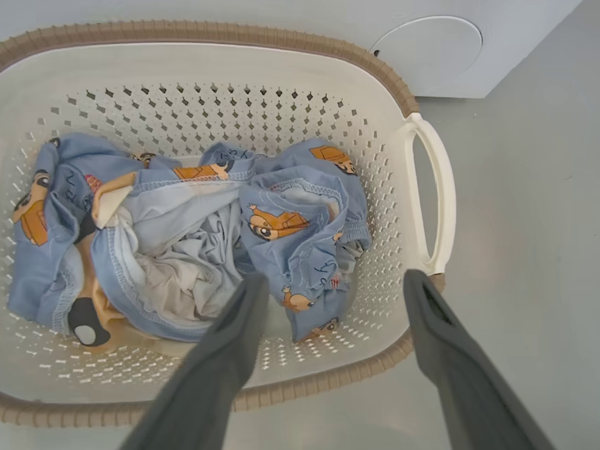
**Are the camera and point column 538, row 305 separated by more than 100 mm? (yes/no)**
yes

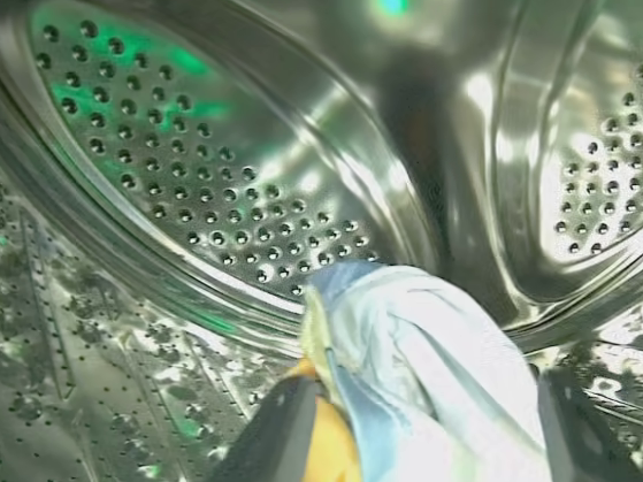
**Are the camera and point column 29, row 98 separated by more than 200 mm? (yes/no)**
yes

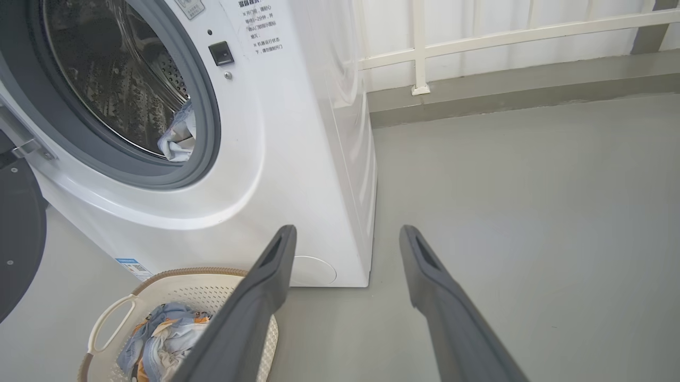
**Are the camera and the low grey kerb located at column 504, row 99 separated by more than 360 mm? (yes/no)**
yes

